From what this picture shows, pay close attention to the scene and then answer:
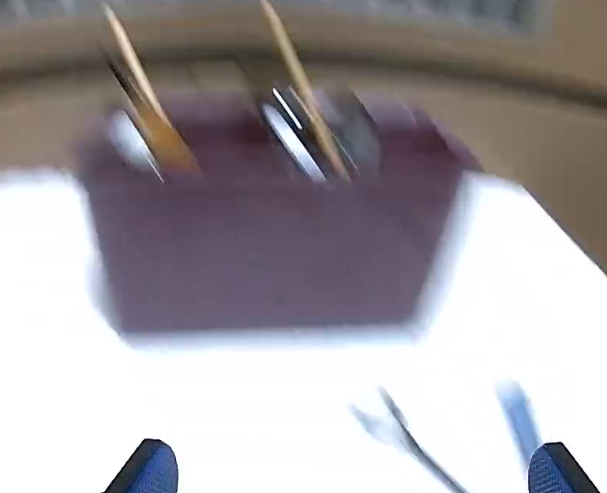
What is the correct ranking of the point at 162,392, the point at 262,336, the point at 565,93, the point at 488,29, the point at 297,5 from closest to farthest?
the point at 162,392, the point at 262,336, the point at 297,5, the point at 488,29, the point at 565,93

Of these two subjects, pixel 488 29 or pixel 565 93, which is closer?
pixel 488 29

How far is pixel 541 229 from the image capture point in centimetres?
38.9

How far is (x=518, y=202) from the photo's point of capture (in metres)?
0.426

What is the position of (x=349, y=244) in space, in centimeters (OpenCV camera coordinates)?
(2.1, -0.1, 22.4)

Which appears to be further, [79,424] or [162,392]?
[162,392]

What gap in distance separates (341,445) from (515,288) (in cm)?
18.0

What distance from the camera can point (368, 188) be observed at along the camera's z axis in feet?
0.679

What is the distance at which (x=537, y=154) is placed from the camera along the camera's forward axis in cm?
44.0

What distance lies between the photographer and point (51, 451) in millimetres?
187

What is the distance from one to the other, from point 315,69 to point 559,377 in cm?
28.3

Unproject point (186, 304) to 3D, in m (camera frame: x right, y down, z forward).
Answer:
(-0.057, 0.027, 0.232)

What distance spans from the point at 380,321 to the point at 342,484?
9.4 cm

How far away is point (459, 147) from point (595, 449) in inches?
7.01

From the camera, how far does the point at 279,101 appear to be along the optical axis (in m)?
0.248

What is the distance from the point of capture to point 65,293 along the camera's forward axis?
0.895ft

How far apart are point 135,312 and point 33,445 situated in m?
0.084

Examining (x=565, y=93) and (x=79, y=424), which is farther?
(x=565, y=93)

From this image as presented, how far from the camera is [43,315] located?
255 millimetres

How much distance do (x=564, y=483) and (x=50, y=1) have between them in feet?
1.276

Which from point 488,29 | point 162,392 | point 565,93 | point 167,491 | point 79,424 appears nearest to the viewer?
point 167,491

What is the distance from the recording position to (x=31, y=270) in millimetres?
286

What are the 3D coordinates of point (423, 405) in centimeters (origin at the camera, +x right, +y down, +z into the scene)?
(6.0, 8.0, 22.9)
